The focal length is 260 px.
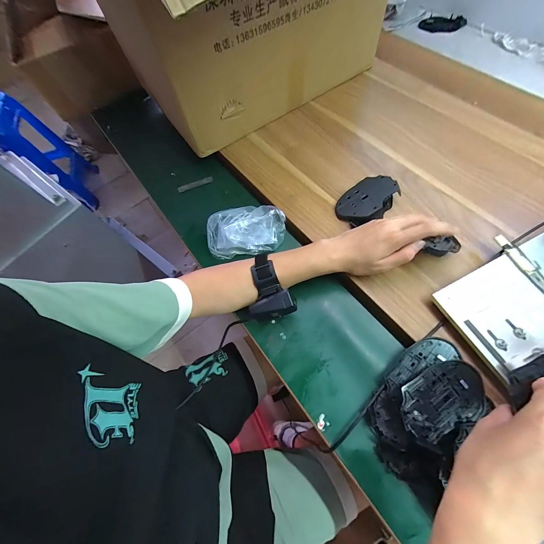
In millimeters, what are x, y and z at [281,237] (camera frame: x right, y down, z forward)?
(18, -63, 476)

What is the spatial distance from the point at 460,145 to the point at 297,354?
52.3 cm

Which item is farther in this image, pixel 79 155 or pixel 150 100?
pixel 79 155

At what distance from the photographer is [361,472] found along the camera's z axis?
13.07 inches

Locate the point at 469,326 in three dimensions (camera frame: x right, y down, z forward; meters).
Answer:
(0.262, 0.072, 0.340)

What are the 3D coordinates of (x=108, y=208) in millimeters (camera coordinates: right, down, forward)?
(-945, -365, 1473)

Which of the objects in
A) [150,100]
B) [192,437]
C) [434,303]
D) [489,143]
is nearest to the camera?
[434,303]

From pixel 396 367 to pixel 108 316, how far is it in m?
0.372

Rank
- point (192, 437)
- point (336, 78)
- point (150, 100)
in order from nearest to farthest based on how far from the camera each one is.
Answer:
point (192, 437) < point (336, 78) < point (150, 100)

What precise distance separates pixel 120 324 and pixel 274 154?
423mm

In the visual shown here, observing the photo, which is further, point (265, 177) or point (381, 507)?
point (265, 177)

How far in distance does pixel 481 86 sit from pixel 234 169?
0.615 m

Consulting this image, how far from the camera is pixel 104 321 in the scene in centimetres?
28.4

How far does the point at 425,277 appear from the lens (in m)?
0.403

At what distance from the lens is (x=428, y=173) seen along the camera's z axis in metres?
0.492

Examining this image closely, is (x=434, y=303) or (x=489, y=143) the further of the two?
(x=489, y=143)

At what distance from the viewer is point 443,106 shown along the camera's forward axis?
573 millimetres

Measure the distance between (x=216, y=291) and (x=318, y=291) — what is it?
0.170m

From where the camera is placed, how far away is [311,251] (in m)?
0.394

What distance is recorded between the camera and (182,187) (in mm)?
559

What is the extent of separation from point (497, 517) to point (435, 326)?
21.3 cm

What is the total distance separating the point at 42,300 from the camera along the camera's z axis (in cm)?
24.1

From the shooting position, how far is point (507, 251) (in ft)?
1.240
